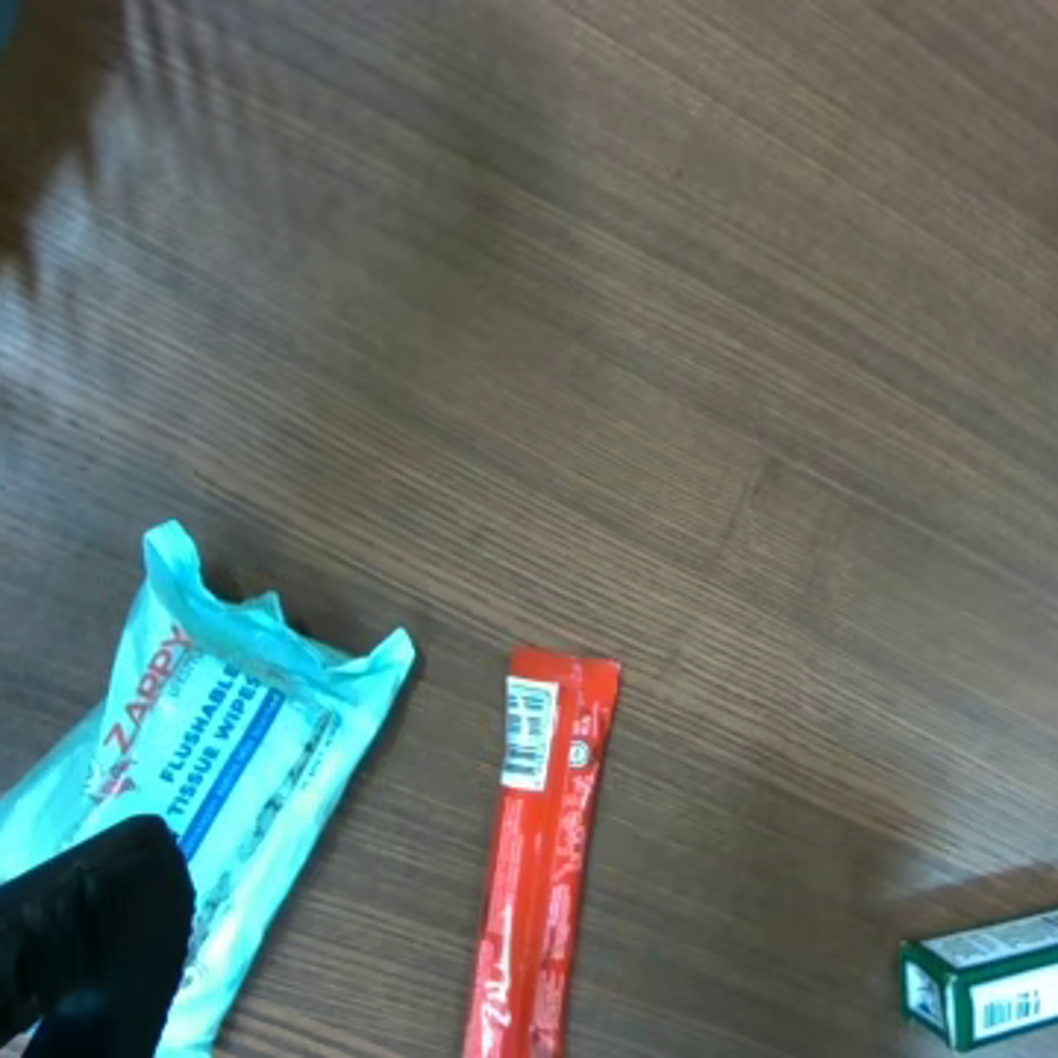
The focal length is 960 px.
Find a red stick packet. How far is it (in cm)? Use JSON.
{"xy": [562, 689], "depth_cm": 29.6}
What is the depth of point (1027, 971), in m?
0.312
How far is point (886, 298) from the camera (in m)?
0.361
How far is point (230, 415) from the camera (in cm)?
28.0
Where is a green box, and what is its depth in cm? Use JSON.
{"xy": [1000, 980], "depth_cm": 30.8}
